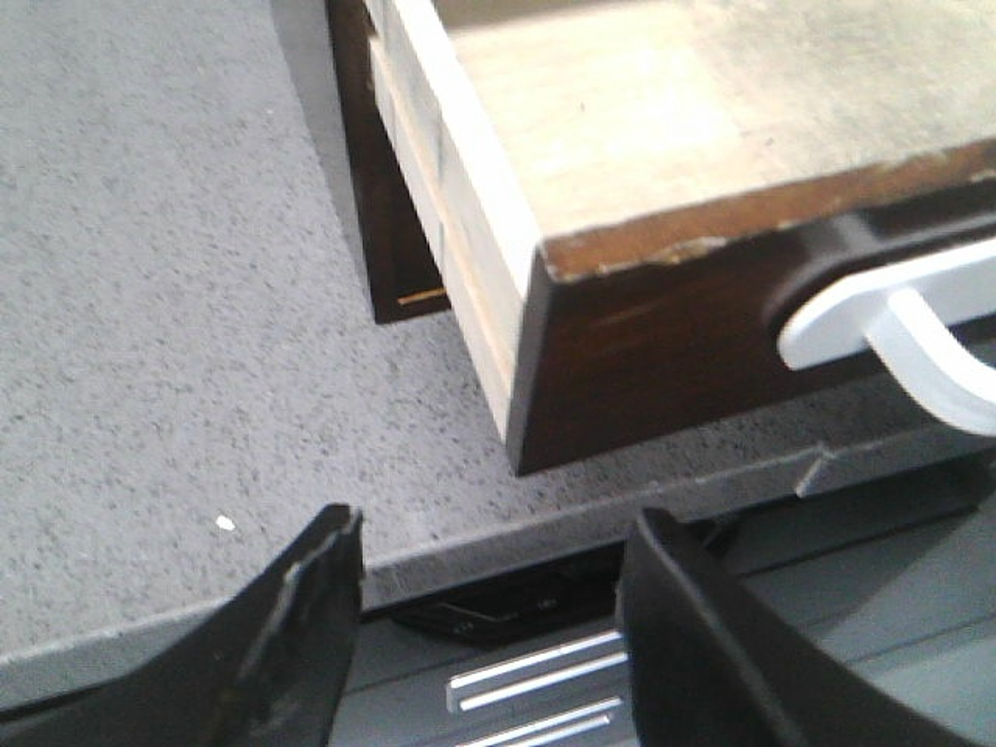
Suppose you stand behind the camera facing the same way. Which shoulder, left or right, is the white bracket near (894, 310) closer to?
Right
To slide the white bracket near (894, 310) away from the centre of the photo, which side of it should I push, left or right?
Left
